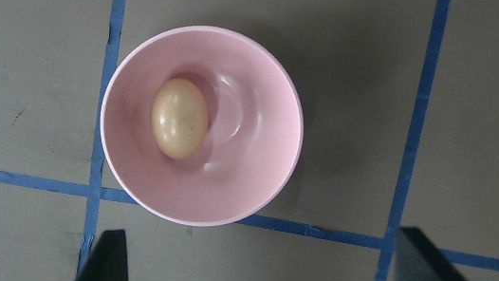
The physical width of the egg comes out to 43 millimeters.
The z-distance from the camera to the egg is 312 millimeters.
